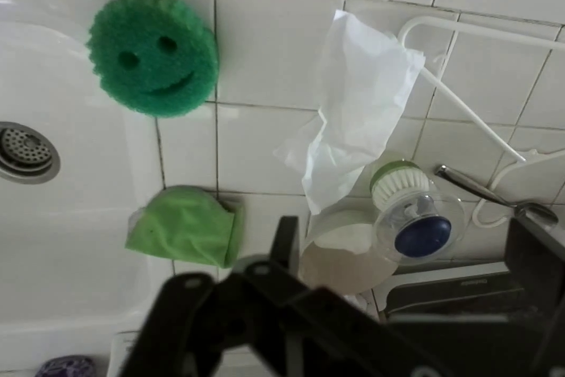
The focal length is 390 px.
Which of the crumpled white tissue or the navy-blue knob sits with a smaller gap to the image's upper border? the crumpled white tissue
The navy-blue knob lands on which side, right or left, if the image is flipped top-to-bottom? right
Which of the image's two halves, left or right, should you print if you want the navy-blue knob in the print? right
